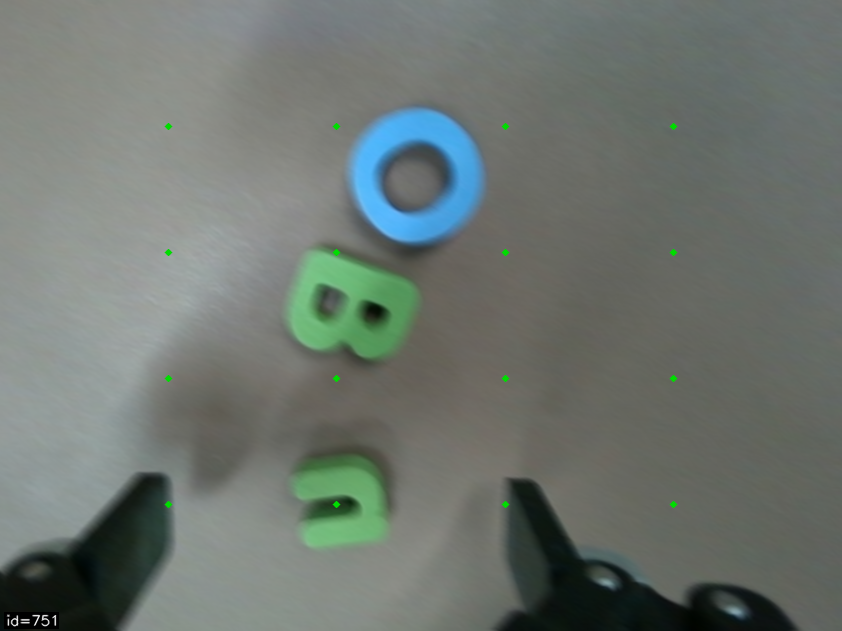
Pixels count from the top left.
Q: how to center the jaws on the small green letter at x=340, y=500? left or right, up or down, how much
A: Right 1 mm, then up 2 mm
